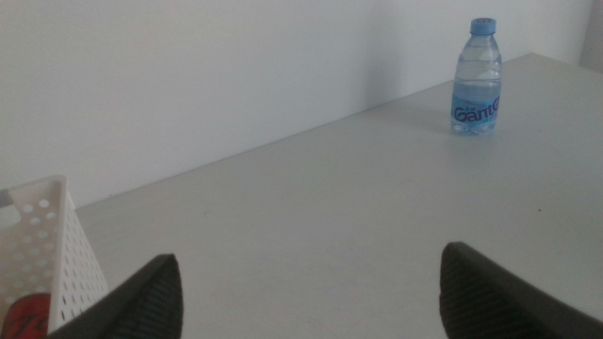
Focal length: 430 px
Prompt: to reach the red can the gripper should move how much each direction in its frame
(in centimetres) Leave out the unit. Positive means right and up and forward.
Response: -24.8, -19.3, +20.4

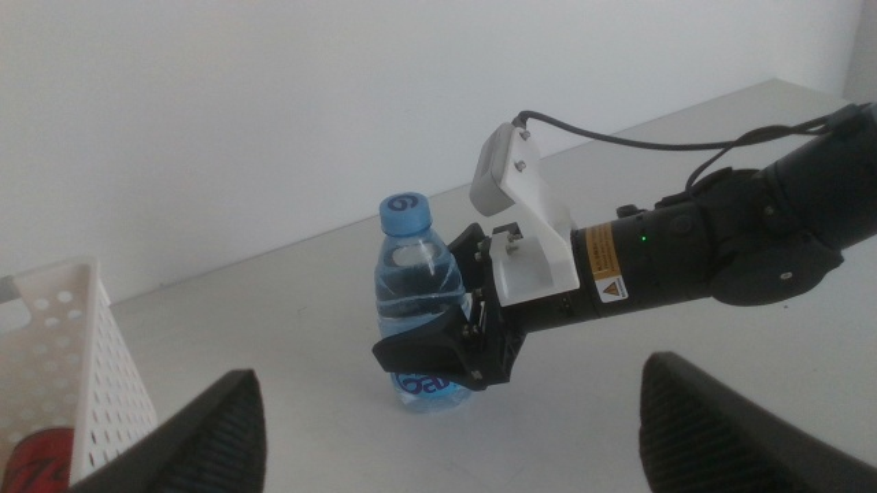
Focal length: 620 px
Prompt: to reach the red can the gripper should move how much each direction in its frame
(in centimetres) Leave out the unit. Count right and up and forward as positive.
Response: -24.7, -19.2, +20.3

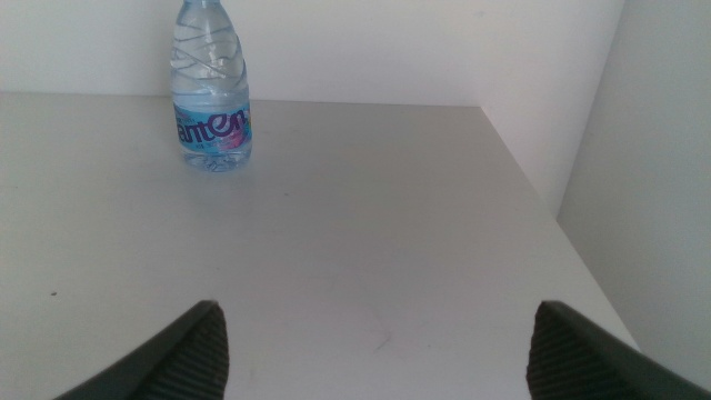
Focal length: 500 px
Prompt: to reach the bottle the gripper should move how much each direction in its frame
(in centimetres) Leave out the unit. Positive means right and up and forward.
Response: -13.2, +3.2, +33.7

